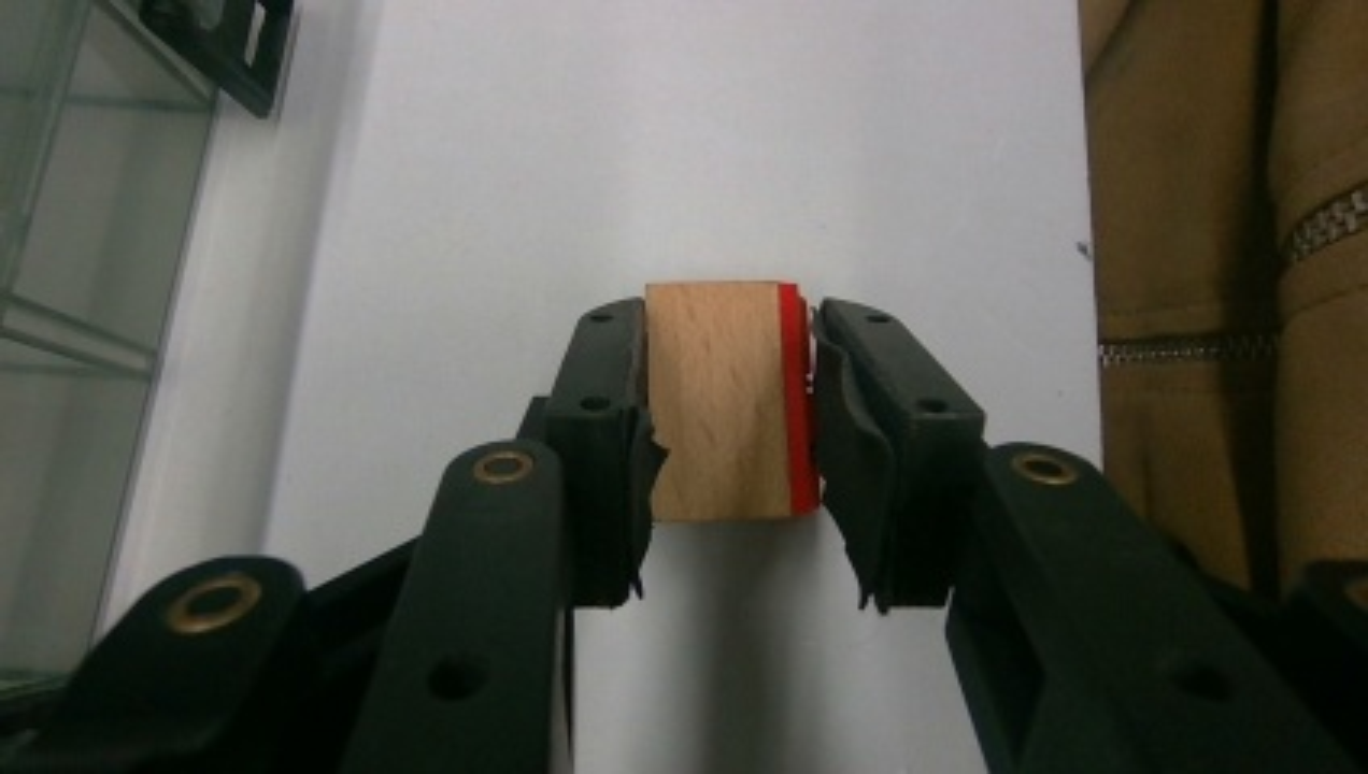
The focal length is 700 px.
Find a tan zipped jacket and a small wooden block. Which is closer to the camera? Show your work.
Tan zipped jacket: at (1227, 275), depth ≈ 16.0 cm
Small wooden block: at (721, 401), depth ≈ 9.2 cm
Depths: 9.2 < 16.0
Closer: small wooden block
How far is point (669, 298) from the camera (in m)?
0.095
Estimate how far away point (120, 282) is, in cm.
10.1
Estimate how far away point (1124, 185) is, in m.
0.181
